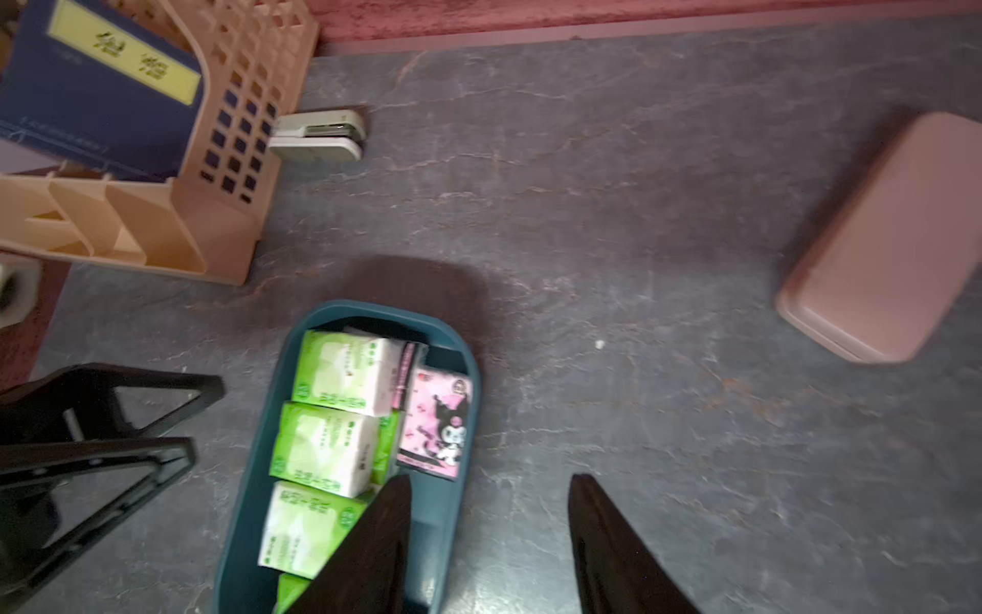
### State the lateral offset of the pink cartoon packet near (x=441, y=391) with respect to the gripper tips. Answer in metres. Digits only. Use signs: + is right.
-0.04

### Along the tool's pointing axis, how far past the tip is the pink cartoon packet in metres? Digits only.
0.15

